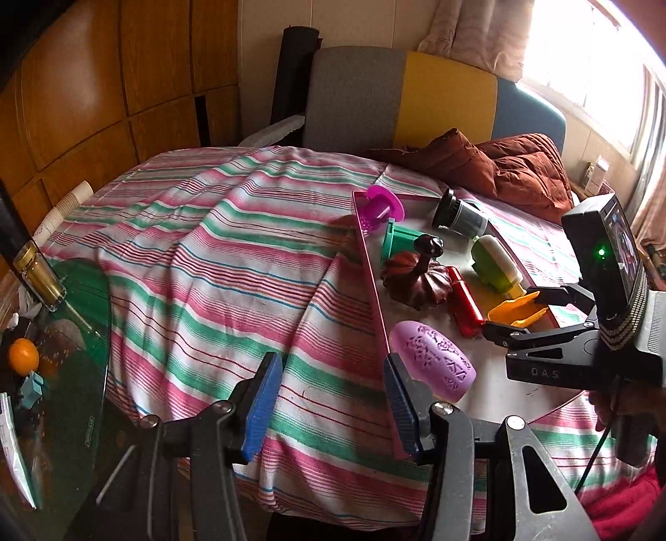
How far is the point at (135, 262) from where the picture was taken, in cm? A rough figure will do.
27 cm
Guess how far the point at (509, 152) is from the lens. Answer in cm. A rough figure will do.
51 cm
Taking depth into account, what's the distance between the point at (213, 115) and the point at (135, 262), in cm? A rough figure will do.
111 cm
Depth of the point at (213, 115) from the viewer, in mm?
937 mm
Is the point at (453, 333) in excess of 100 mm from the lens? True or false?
True
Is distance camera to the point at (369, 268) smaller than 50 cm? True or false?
True
